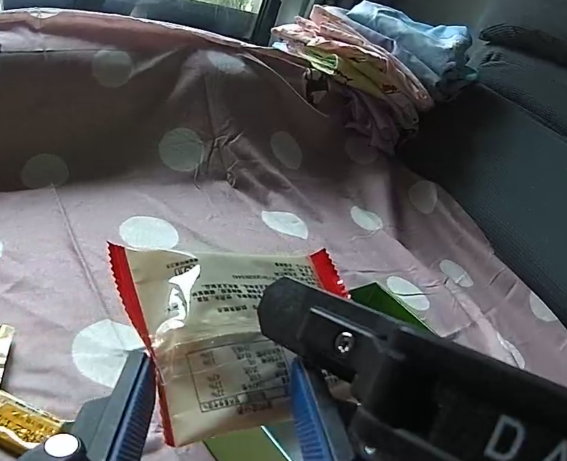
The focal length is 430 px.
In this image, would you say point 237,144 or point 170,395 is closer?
point 170,395

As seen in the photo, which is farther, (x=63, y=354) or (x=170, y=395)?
(x=63, y=354)

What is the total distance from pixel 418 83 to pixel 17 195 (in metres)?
0.717

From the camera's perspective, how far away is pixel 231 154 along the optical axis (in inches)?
25.20

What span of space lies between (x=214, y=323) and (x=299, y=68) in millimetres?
722

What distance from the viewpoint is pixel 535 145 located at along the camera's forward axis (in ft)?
2.599

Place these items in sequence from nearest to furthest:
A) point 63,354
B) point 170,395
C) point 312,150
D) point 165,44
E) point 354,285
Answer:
point 170,395, point 63,354, point 354,285, point 165,44, point 312,150

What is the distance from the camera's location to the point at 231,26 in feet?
4.749

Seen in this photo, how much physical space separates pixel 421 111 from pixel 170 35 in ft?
1.940

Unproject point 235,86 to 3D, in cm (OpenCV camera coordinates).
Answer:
(-7.4, -23.7, 67.1)

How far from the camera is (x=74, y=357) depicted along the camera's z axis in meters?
0.297

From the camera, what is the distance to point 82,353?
11.97 inches

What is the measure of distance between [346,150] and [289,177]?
18.7 cm

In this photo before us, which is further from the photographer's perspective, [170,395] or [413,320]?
[413,320]

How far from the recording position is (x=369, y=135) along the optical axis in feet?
2.764

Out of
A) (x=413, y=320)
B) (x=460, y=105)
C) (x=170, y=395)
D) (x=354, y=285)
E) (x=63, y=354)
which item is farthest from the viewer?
(x=460, y=105)

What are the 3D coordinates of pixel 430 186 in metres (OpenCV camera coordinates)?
(0.297, -0.089, 0.820)

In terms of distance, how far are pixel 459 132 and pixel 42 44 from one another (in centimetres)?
82.2

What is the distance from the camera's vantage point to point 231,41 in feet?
2.288

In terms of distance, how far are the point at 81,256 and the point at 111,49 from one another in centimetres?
35.6

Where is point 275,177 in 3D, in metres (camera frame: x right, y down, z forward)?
(-0.012, -0.083, 0.663)

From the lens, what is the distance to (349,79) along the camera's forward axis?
2.599 ft

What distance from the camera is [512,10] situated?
35.65 inches
